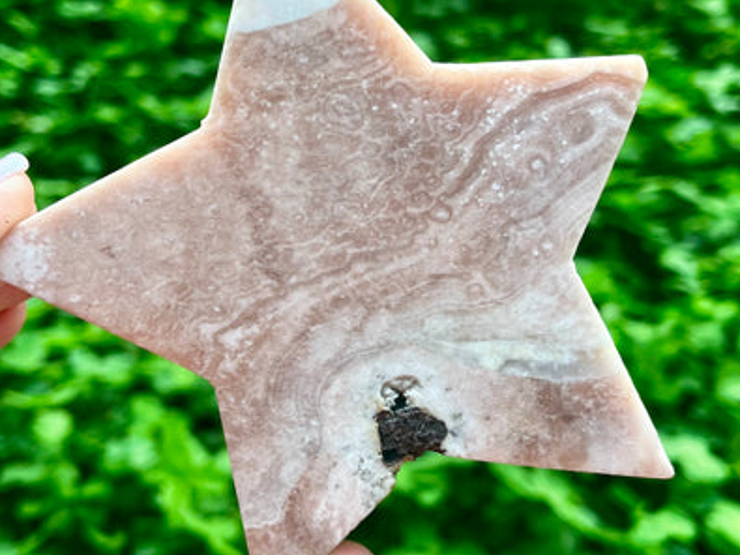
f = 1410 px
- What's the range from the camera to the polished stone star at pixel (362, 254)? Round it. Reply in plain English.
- It's roughly 0.23 m from the lens.
